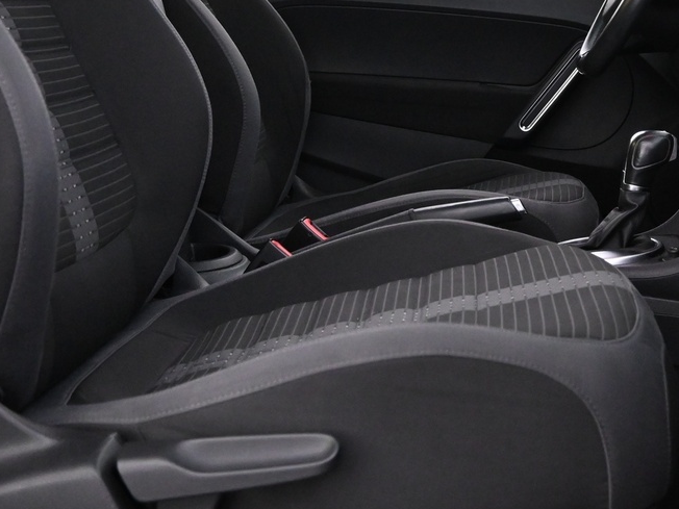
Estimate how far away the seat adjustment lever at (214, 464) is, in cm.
76.9
